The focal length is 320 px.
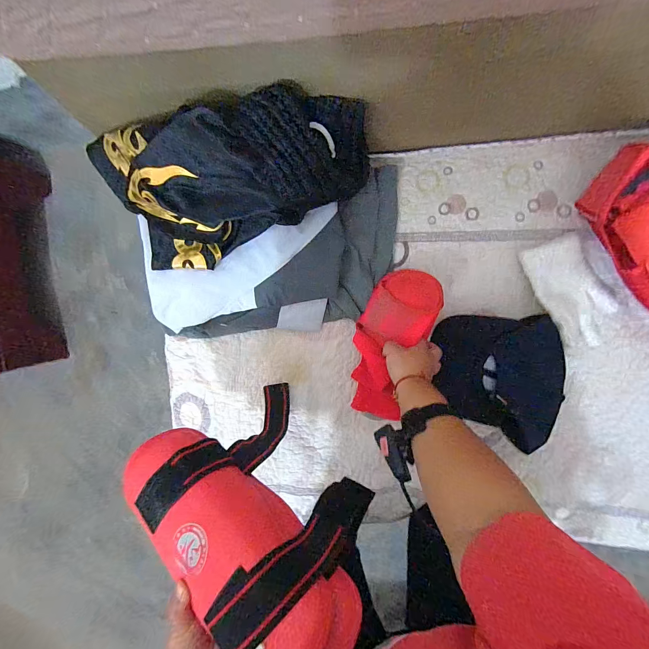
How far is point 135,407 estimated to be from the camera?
118.6cm

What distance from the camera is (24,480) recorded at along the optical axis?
4.313 feet

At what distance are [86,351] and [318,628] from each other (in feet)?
4.205

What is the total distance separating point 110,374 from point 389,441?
117.7 centimetres

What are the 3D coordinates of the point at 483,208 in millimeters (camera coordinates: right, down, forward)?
(278, -203, 560)

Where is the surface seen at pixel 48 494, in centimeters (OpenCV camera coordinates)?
(-115.5, 71.2, 133.6)

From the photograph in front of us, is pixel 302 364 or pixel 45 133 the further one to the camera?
pixel 45 133

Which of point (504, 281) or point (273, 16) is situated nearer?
point (273, 16)

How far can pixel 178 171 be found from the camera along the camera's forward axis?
1.333 feet

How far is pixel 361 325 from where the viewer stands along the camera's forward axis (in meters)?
0.568

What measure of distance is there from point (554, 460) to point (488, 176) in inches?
20.39

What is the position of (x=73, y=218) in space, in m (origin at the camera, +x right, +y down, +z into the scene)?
(-0.929, -0.391, 1.182)

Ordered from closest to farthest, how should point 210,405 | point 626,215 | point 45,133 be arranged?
point 626,215, point 210,405, point 45,133

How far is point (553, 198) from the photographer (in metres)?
0.539

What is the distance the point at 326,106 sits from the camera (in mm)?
440

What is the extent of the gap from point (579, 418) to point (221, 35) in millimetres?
778

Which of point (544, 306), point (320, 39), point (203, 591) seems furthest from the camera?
point (544, 306)

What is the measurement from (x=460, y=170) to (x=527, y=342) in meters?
0.315

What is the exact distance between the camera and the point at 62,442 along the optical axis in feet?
4.156

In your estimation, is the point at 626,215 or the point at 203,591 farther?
the point at 626,215

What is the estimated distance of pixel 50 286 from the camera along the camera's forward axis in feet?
3.891

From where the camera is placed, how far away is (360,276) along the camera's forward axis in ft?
1.866

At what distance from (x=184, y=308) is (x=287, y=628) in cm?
46.0
